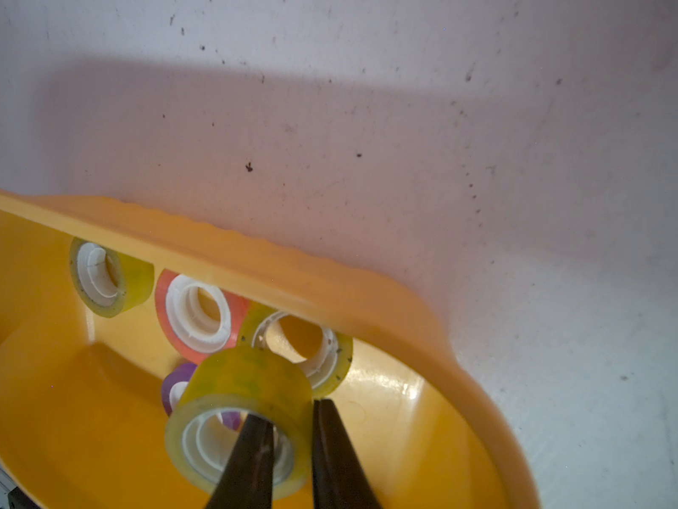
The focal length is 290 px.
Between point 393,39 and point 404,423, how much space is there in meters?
0.152

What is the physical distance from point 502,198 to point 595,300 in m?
0.045

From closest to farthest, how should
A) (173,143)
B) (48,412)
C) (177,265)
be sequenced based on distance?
(177,265), (173,143), (48,412)

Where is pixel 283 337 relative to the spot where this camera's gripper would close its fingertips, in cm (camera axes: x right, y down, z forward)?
(-1.6, -1.1, 4.8)

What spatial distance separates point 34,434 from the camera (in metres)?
0.155

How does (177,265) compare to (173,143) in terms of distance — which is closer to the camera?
(177,265)

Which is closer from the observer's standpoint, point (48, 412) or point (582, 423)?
point (582, 423)

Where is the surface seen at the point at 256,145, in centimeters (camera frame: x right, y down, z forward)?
(-3.8, -4.6, 12.6)

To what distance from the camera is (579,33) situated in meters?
0.095

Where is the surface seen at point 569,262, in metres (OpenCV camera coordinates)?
(0.078, 0.003, 0.110)

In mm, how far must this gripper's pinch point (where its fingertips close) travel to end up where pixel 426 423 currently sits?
69

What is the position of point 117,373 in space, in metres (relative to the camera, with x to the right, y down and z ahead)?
(-0.165, 0.082, 0.191)

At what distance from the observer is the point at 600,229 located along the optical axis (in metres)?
0.106

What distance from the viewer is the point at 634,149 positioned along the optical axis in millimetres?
99

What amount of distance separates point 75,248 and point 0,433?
4.35 inches

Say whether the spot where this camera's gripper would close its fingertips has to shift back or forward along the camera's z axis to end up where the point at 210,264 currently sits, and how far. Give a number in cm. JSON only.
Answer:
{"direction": "back", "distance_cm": 2.3}

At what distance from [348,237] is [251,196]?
0.050 m

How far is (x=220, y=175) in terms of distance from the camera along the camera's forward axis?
0.438 feet

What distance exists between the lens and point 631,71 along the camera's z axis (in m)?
0.095

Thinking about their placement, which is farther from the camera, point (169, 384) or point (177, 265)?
point (169, 384)

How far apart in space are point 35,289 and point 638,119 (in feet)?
0.927

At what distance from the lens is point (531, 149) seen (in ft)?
0.342

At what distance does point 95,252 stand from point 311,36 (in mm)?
157

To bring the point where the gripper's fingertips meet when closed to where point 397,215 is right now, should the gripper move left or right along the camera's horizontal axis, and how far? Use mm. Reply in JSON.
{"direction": "right", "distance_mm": 35}

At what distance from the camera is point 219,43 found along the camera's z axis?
118 millimetres

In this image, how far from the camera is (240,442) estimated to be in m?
0.072

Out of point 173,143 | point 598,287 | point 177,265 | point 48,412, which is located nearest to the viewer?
point 177,265
